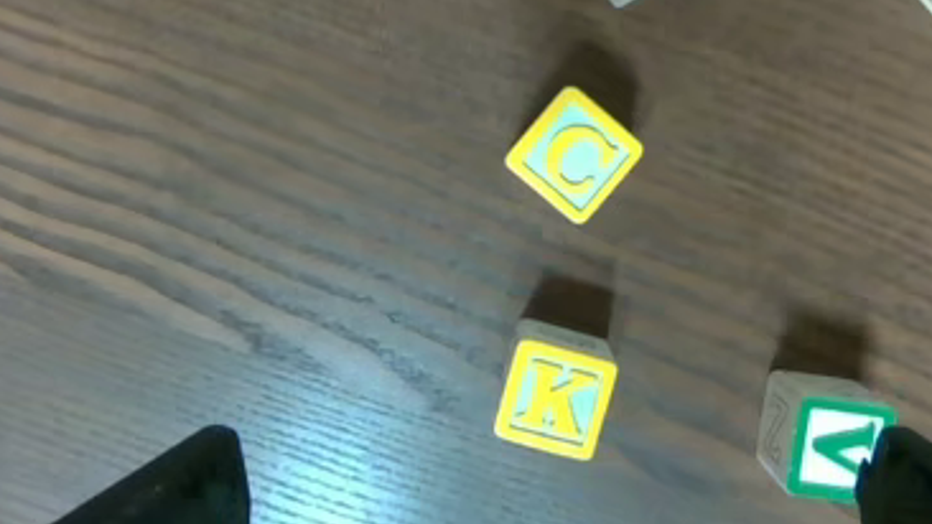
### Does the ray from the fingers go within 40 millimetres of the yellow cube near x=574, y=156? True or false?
true

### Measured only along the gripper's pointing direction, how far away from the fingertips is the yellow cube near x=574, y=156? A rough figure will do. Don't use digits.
one hundred forty-eight millimetres

